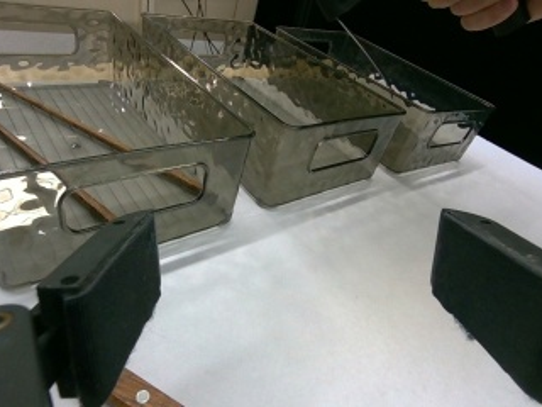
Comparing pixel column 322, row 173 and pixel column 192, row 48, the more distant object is pixel column 192, row 48.
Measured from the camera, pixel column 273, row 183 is 28.7 centimetres away.
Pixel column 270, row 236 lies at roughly 27.9 centimetres from the camera.
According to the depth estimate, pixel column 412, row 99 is 52.9 centimetres from the camera.
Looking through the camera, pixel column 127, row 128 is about 34.6 centimetres away.
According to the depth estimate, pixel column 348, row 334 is 22.5 centimetres from the camera.
